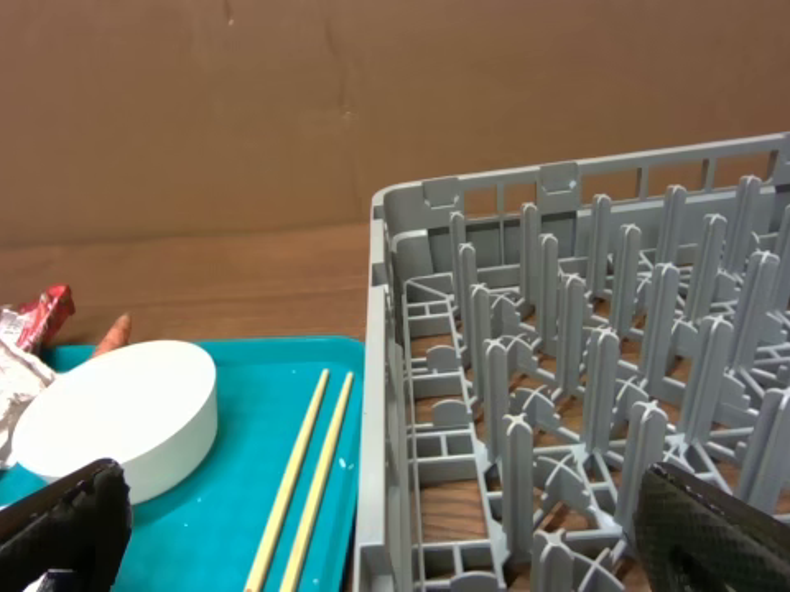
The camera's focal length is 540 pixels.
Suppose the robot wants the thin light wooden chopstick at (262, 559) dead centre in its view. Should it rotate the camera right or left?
left
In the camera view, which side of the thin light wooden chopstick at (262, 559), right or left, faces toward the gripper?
right
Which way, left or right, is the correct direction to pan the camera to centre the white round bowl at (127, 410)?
left
